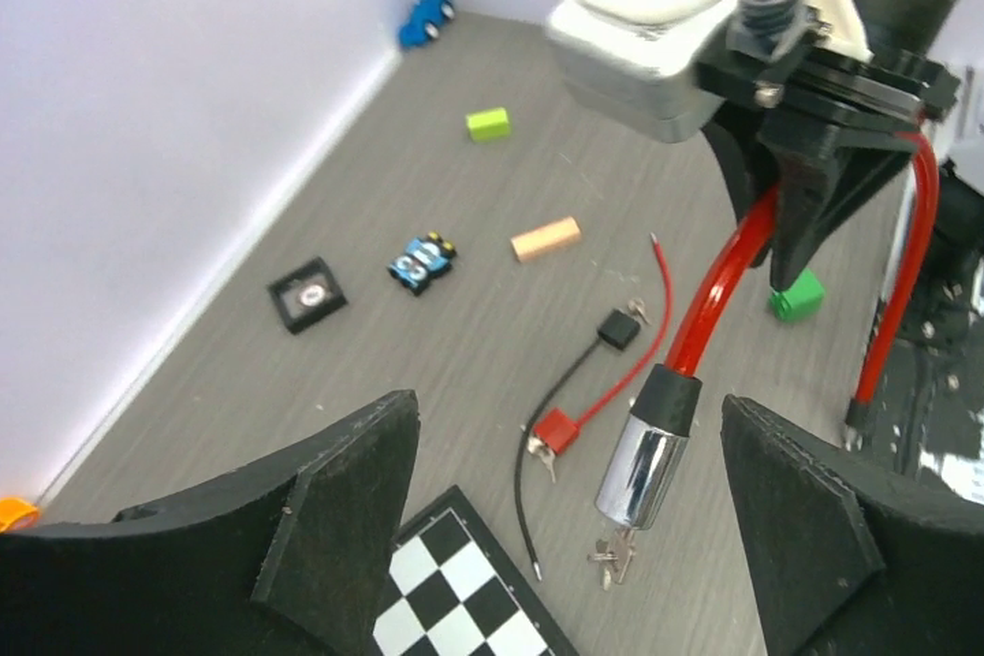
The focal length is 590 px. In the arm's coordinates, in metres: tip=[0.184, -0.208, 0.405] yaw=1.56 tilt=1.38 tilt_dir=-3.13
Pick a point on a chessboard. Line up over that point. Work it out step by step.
Chessboard: at (463, 608)
Going straight down, the gripper lands at: (597, 485)
Offset right in the picture ≈ -0.139 m
Offset up in the picture ≈ -0.021 m
Picture right, in the arm's axes = (cos(yaw), sin(yaw)) = (cos(1.56), sin(1.56)) = (0.011, 1.000)
Picture up, in the arm's axes = (-sin(yaw), cos(yaw)) = (-1.000, 0.011)
Move = offset right * picture right + offset up * picture up = -0.139 * (0.011, 1.000) + (-0.021) * (-1.000, 0.011) = (0.019, -0.139) m
Goal = tip + move = (0.184, -0.208) + (0.019, -0.139) = (0.203, -0.347) m
Distance to move = sqrt(0.019^2 + (-0.139)^2) = 0.140 m
Already lined up (within 0.02 m)? 0.140 >= 0.02, so no
